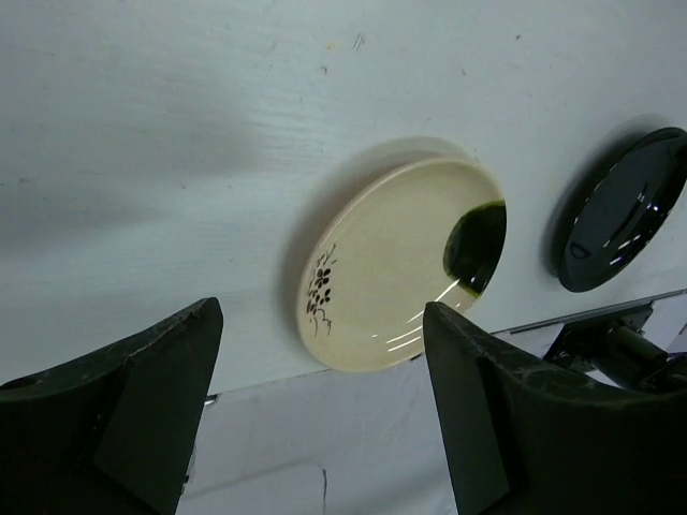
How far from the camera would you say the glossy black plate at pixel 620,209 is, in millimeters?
Roughly 370 mm from the viewpoint.

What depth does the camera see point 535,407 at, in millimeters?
I'd say 63 mm.

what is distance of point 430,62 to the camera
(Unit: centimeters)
21 cm or so.

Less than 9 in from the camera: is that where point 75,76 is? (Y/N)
Y.

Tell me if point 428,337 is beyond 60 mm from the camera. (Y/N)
Y.

